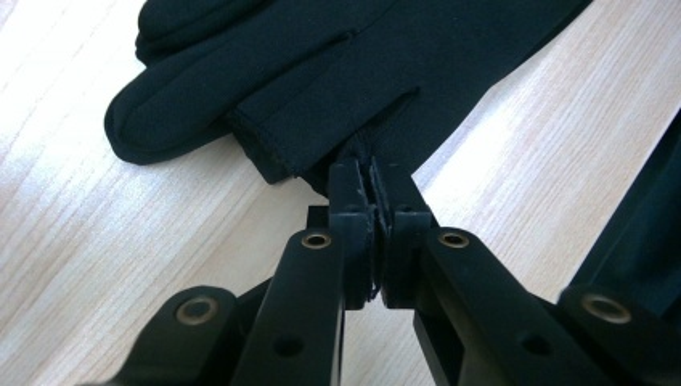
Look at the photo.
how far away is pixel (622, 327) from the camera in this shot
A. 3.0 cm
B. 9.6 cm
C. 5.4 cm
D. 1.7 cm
C
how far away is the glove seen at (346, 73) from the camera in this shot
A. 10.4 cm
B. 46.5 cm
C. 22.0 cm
A
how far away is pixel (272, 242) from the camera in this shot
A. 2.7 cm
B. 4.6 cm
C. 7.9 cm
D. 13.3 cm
D
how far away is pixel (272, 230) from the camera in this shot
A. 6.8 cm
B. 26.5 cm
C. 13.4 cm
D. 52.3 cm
C
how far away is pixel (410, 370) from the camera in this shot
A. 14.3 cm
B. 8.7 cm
A
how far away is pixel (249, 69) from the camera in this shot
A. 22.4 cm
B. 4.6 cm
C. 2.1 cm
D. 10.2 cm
D
